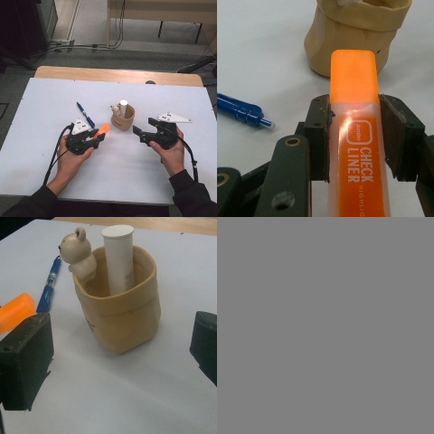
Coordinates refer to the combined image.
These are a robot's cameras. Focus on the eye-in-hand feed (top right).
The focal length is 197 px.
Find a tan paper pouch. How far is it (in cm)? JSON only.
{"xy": [355, 38], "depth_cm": 15.8}
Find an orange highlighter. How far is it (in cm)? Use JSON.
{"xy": [355, 117], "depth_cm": 8.4}
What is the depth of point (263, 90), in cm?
17.5
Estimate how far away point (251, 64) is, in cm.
19.1
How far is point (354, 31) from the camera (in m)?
0.154
